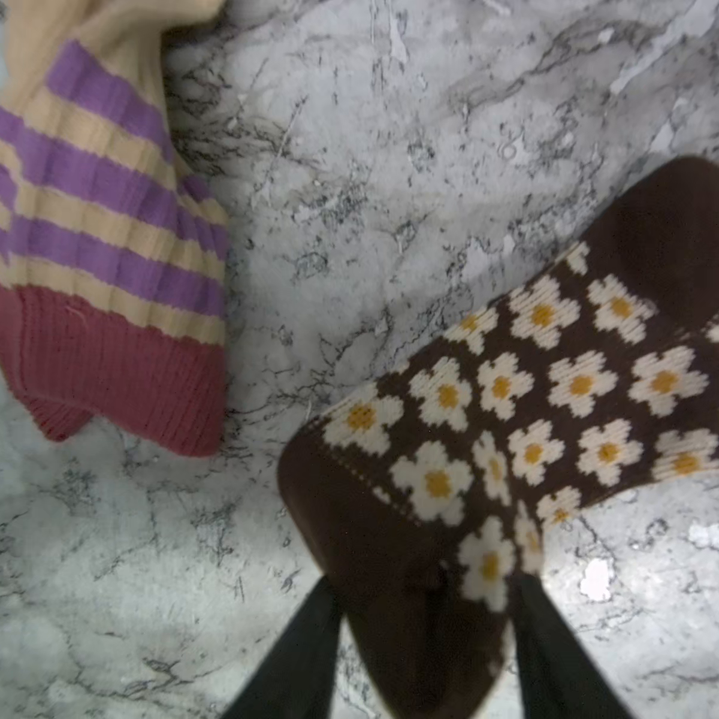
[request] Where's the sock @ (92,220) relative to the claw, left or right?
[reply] left
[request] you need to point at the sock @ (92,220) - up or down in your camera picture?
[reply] up
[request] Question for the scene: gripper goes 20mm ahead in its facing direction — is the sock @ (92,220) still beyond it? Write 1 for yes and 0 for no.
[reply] 1
